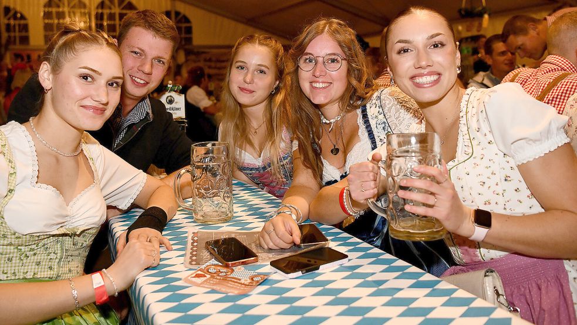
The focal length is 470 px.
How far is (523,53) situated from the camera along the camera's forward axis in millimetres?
4484

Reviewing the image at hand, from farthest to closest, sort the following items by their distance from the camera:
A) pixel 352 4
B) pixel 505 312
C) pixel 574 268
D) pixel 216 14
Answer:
pixel 216 14
pixel 352 4
pixel 574 268
pixel 505 312

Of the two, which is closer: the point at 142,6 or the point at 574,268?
the point at 574,268

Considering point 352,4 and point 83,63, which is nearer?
point 83,63

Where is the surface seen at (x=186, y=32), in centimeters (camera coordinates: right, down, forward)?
(-260, -332, 1209)

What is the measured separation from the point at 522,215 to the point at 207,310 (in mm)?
863

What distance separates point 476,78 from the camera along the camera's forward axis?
199 inches

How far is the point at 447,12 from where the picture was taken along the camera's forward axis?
8.87m

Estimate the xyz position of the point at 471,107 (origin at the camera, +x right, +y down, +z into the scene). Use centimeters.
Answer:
(54, -16, 140)

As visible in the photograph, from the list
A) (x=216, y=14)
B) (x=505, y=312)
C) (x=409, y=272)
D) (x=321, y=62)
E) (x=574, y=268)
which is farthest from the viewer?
(x=216, y=14)

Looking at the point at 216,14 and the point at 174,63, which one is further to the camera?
the point at 216,14

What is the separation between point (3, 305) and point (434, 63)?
4.31 feet

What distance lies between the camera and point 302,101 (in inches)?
86.7

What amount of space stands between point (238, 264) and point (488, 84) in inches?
173

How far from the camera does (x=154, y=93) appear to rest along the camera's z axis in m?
6.71

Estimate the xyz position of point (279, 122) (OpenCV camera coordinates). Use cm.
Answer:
(-5, -22, 258)

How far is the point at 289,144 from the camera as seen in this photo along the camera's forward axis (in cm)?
250

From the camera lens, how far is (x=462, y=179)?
1.40 meters

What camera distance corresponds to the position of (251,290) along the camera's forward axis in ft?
3.35

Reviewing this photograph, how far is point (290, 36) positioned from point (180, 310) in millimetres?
11579

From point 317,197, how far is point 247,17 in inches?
437

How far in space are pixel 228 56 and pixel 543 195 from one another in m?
2.08

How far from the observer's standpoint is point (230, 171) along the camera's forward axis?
1.65m
